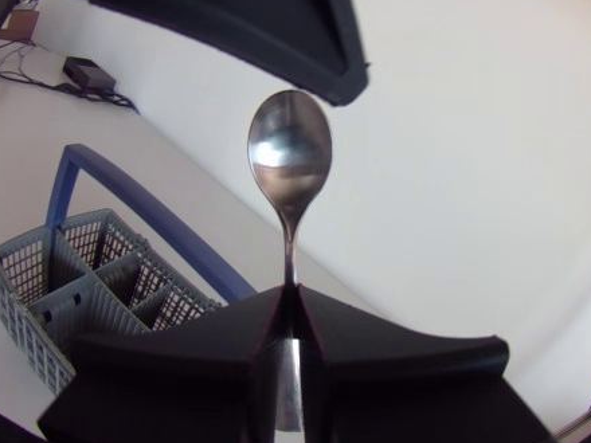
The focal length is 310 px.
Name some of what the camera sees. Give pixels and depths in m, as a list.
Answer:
- silver spoon (289, 156): 0.089 m

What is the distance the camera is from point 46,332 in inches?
7.15

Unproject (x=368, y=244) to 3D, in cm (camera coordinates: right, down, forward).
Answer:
(16.7, 5.4, 68.4)

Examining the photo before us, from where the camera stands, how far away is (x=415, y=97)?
0.577 metres

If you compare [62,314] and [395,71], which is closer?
[62,314]

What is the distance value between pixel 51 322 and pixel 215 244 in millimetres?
379

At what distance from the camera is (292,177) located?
0.300ft

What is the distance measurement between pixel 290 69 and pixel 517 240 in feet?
2.326

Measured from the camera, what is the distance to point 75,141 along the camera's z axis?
1.725ft

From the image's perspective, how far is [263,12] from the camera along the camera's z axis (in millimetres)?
47

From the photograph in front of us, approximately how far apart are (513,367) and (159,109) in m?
1.262

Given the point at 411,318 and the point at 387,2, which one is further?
the point at 411,318

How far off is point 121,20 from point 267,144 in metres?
1.204

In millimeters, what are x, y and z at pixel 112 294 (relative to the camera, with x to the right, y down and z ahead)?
(-156, 64, 222)

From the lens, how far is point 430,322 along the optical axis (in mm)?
667

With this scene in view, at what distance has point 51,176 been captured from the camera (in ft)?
1.334

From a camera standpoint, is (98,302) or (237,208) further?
(237,208)

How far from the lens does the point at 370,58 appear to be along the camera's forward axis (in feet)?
1.935
